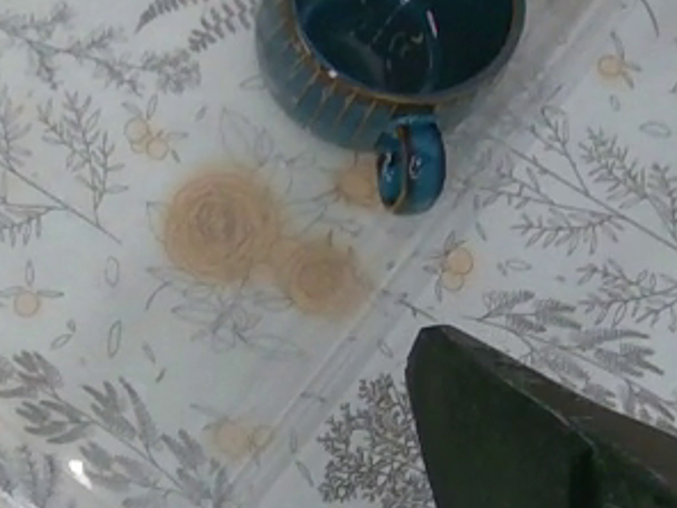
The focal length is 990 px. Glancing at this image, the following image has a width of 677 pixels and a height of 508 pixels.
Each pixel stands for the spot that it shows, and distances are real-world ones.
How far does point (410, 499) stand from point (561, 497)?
271 mm

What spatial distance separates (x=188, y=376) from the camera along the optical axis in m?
0.359

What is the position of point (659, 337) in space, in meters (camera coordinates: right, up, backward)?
(0.114, -0.030, -0.393)

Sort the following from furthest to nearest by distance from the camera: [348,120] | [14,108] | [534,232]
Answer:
[534,232] → [14,108] → [348,120]

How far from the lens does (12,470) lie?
0.342 meters

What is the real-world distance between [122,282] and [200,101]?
2.95 inches

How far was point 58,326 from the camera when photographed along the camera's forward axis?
13.86 inches

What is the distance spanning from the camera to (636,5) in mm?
410

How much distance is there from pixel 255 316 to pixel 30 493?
103 mm

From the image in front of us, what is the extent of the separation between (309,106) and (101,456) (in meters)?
0.144

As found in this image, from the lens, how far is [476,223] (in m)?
0.386

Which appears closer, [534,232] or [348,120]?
[348,120]

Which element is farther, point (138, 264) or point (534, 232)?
point (534, 232)

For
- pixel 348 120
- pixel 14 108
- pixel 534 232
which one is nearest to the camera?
pixel 348 120

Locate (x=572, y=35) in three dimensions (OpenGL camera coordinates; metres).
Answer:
(0.088, 0.084, -0.404)

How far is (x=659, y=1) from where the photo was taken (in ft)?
1.353

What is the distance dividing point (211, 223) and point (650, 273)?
0.164m

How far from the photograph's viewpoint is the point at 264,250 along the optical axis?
1.214 ft

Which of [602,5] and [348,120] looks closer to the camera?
[348,120]

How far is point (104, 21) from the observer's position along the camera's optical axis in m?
0.371

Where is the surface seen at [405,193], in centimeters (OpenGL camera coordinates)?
(2.0, 2.0, -33.1)

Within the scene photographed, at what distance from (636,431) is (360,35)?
296 mm

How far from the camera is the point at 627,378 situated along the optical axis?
1.275 feet
